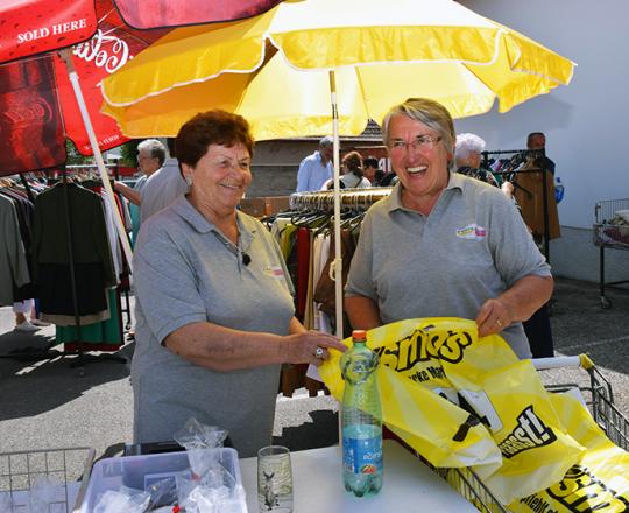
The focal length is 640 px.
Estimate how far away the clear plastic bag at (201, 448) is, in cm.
172.0
